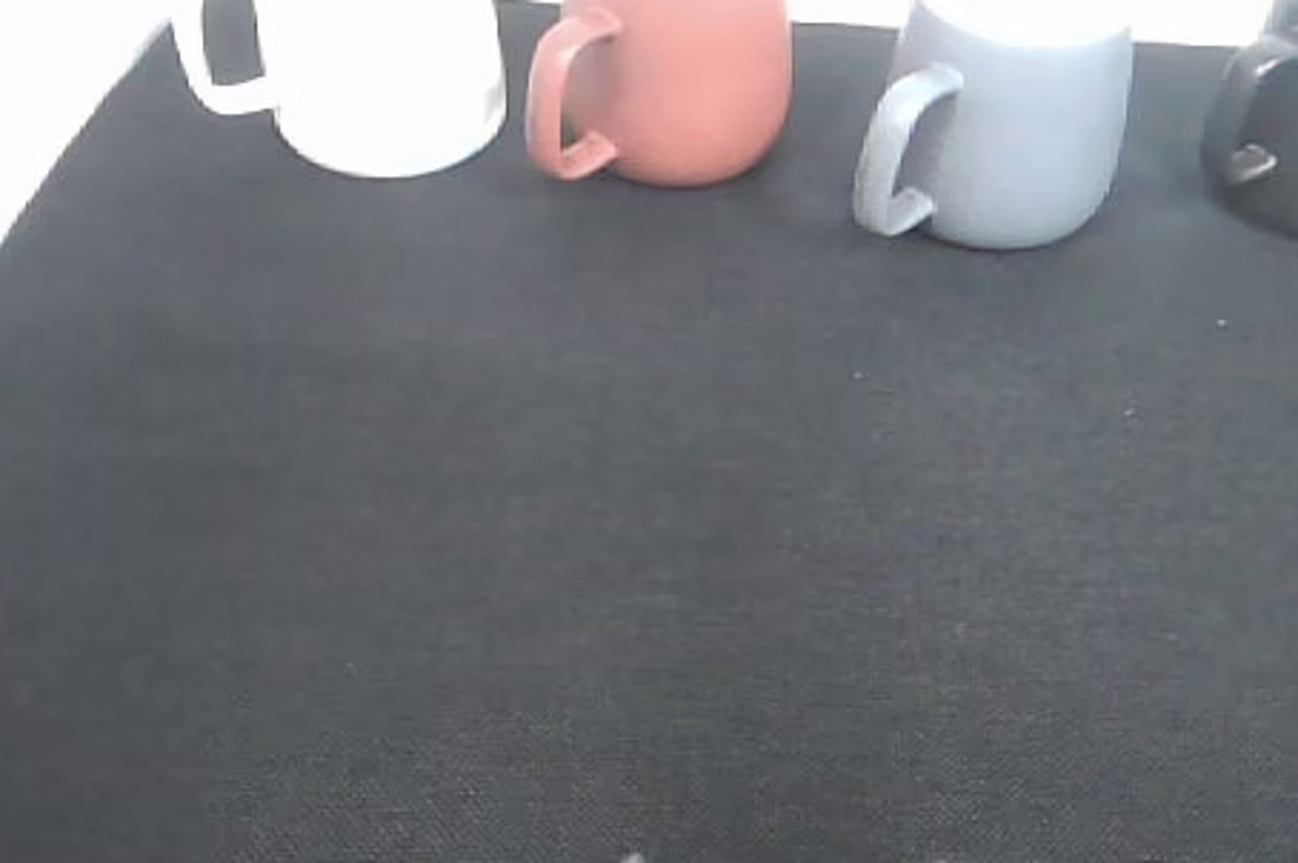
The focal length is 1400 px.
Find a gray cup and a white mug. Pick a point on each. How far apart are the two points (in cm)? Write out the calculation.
Gray cup: pixel (993, 147), depth: about 49.3 cm
White mug: pixel (384, 84), depth: about 53.0 cm
Gap across the image: about 22.5 cm
Depth gap = 53.0 - 49.3 = 3.7 cm
Distance = sqrt(gap across the image^2 + depth gap^2) = sqrt(22.5^2 + 3.7^2) = 22.8 cm
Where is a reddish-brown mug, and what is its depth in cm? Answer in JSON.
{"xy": [661, 67], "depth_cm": 51.8}
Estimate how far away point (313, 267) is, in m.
0.503
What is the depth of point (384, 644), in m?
0.383
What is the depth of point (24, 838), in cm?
33.6
